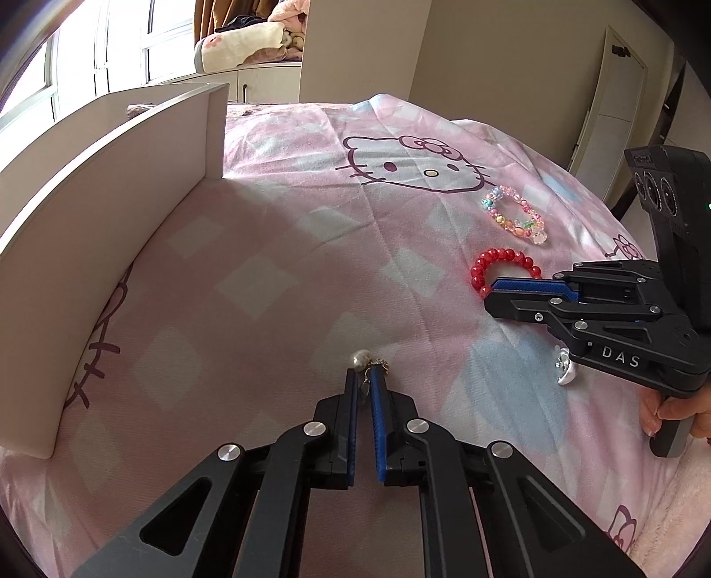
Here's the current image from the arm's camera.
Determine whether pixel [481, 301] is positioned at a distance of less than 0.1m from the camera. Write 1 for yes and 0 for no.
Answer:
0
I'd like the distance from the camera to pixel [349, 213]. I need it in meters.
Answer:
0.198m.
what is distance of pixel [582, 412] to the camera
I need it in meters.
Answer:
0.126m.
